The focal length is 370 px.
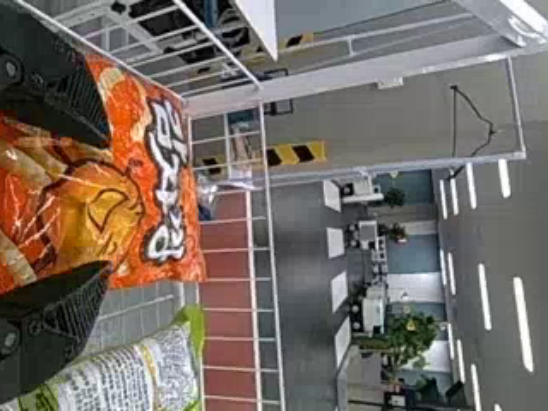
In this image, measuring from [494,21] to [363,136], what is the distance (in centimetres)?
171.7

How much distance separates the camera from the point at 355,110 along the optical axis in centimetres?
193.3

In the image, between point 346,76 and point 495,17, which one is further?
point 346,76

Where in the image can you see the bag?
(146,172)

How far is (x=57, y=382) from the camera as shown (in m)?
0.168

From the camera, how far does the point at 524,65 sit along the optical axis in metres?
1.720

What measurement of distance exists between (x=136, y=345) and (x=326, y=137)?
182.8 cm

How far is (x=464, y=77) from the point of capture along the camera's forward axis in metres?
1.785

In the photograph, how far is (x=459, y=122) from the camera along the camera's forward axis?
5.849ft

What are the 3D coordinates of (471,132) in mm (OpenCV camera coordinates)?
(897, -334, 1762)

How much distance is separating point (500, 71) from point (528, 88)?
134 mm

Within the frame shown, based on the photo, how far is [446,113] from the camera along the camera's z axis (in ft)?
5.911

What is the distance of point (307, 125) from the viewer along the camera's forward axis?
200.7cm

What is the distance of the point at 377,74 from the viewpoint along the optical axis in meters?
0.311

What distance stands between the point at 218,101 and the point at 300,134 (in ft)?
5.572

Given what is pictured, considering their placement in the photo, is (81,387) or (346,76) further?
(346,76)

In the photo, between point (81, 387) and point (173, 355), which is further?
point (173, 355)

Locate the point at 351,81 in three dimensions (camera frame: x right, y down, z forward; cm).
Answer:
(6.5, -10.5, 31.7)
